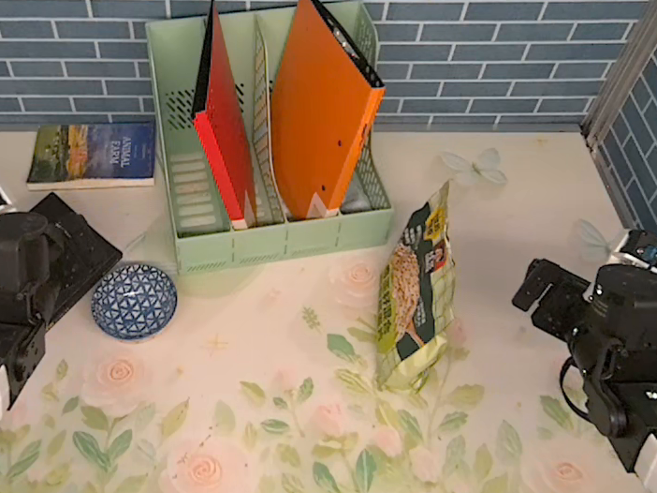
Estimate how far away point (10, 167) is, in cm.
118.1
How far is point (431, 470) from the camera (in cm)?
86.1
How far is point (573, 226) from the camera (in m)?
1.11
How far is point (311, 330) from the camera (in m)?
0.99
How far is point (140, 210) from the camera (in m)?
1.12
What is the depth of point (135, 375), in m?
0.93
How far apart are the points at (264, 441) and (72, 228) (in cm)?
36.9
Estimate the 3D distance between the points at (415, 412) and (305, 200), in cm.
33.2
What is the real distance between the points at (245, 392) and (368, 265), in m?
0.28
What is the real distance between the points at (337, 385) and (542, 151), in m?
0.60
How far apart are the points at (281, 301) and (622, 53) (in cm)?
70.8
